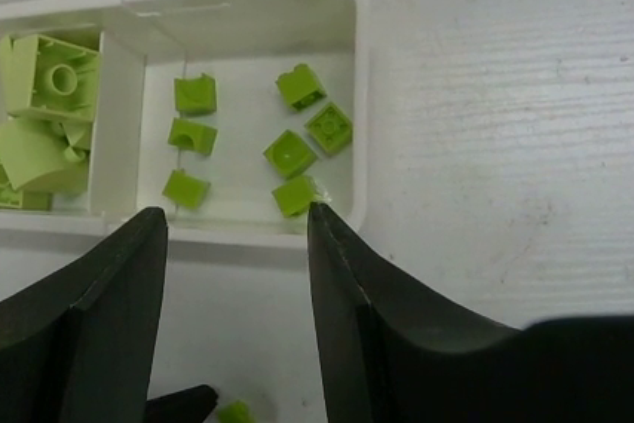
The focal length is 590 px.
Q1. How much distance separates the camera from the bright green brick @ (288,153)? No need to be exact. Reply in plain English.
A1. The bright green brick @ (288,153) appears at a camera distance of 253 millimeters.

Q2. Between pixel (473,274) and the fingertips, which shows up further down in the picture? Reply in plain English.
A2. In the picture, pixel (473,274) appears further down.

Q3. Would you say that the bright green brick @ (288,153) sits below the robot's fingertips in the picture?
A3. No.

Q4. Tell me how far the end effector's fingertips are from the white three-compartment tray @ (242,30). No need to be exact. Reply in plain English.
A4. The white three-compartment tray is located 126 millimeters from the end effector's fingertips.

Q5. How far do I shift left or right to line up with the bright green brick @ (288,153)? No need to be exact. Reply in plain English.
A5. The left/right displacement of the bright green brick @ (288,153) relative to the tool tip is 19 millimeters right.

